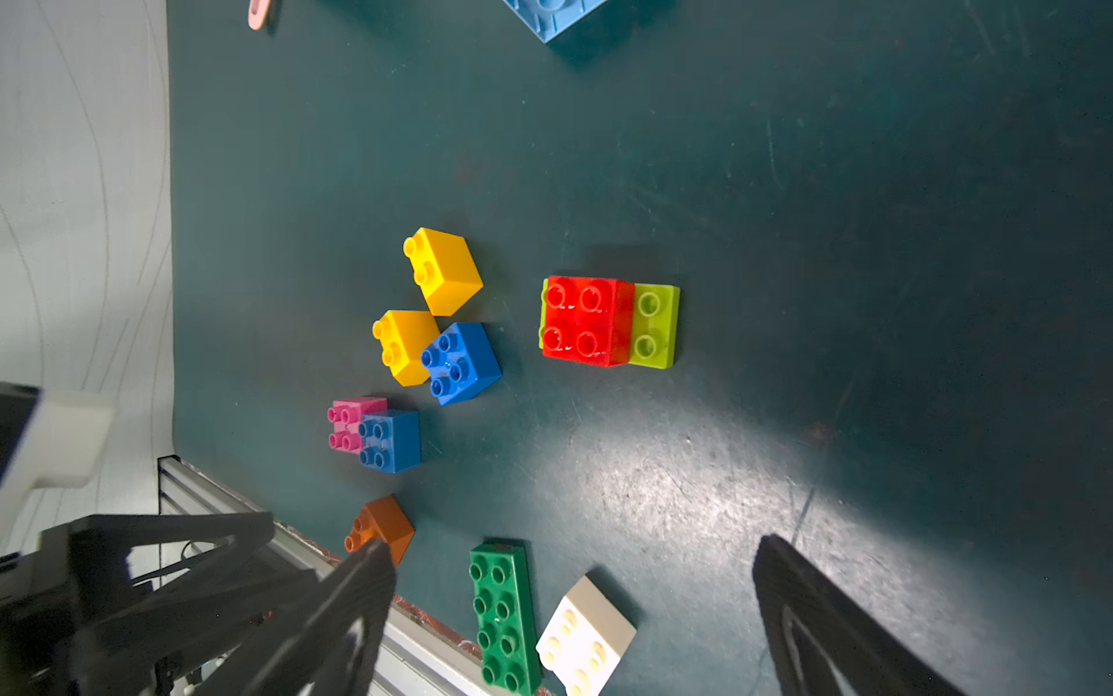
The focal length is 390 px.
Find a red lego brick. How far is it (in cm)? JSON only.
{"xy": [589, 305], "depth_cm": 16.1}
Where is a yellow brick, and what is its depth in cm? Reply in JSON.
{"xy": [446, 274], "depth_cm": 20.4}
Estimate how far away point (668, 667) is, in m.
0.17
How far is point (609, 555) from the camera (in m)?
0.18
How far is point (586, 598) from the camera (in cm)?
17.8
